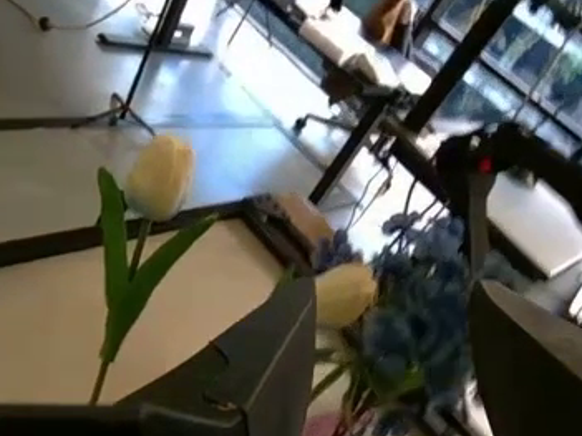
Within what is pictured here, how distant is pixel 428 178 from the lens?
1.008 metres

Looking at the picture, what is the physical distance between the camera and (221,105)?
2868 millimetres

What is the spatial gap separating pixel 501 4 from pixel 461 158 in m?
0.422

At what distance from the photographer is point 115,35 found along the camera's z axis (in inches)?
111.58

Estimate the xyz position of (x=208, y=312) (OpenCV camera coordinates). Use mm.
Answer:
(-98, 114, 657)

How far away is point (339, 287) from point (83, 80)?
241.9 centimetres

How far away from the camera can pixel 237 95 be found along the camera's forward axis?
9.997 feet

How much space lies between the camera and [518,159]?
2.105 feet

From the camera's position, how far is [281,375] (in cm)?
7.8

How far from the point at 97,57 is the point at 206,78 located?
0.596 m

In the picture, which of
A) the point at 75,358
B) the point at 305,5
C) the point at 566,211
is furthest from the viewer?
the point at 305,5

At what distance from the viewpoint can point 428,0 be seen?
303.6 cm

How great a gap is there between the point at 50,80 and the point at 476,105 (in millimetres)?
2236

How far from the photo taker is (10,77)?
7.259 feet

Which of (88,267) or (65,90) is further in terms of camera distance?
(65,90)

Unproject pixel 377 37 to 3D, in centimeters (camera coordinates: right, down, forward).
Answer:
(38.3, -79.8, 234.0)

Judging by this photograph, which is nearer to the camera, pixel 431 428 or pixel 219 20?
pixel 431 428

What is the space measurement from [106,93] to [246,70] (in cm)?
106.1

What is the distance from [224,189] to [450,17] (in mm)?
1763

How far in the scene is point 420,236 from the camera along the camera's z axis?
0.423m

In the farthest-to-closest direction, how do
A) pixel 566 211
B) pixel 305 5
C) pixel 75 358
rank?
pixel 305 5 → pixel 566 211 → pixel 75 358

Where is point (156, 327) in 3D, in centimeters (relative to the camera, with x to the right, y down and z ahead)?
(-14.7, 12.1, 60.7)

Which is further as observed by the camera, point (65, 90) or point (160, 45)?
point (160, 45)
